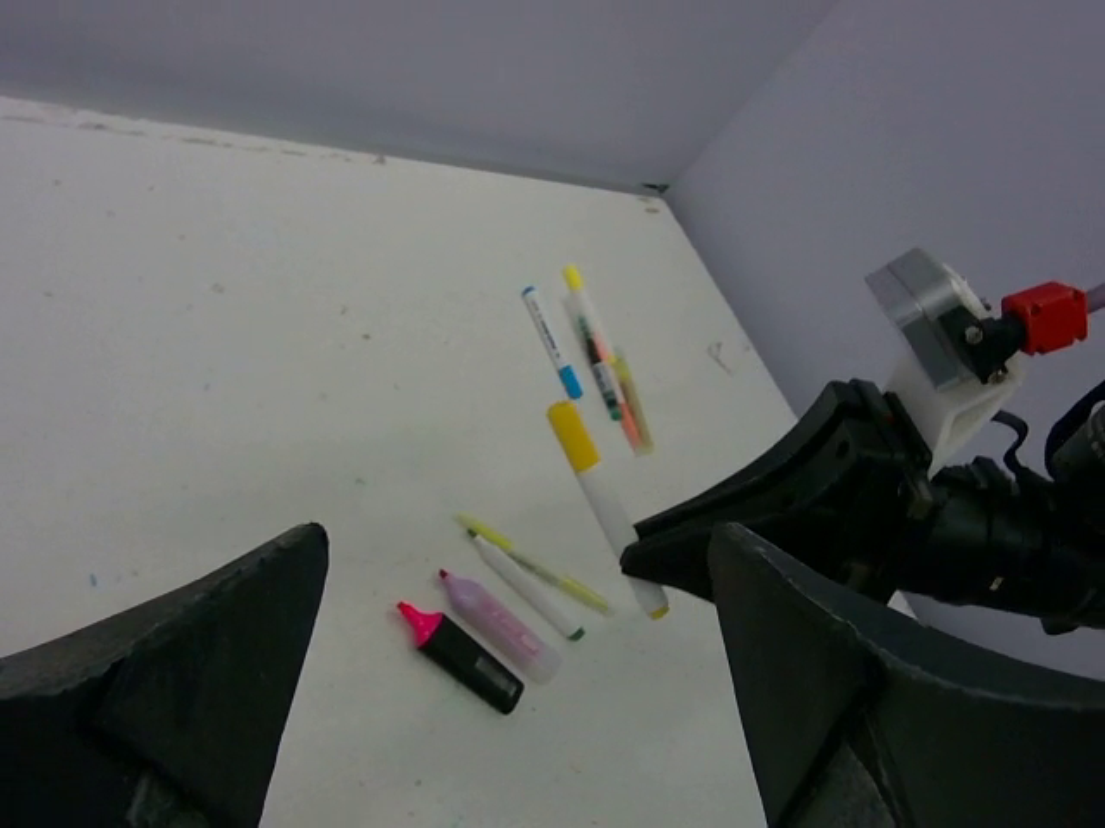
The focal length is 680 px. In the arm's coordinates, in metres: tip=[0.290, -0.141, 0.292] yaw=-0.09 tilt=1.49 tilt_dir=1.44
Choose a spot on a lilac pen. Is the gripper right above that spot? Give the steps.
Lilac pen: at (470, 599)
Spot straight below the gripper: (248, 749)
Offset right in the image ≈ 0.111 m
Offset up in the image ≈ 0.100 m
Image right, in the arm's axes = (cos(yaw), sin(yaw)) = (cos(-0.09), sin(-0.09)) = (0.996, -0.090)
Image up, in the arm's axes = (-sin(yaw), cos(yaw)) = (0.090, 0.996)
Move = offset right × image right + offset up × image up = 0.111 × (0.996, -0.090) + 0.100 × (0.090, 0.996) = (0.120, 0.090) m
Goal = tip + move = (0.290, -0.141) + (0.120, 0.090) = (0.410, -0.051) m
Distance to move = √(0.120² + 0.090²) = 0.150 m
Lined up (within 0.02 m)? 0.150 ≥ 0.02, so no
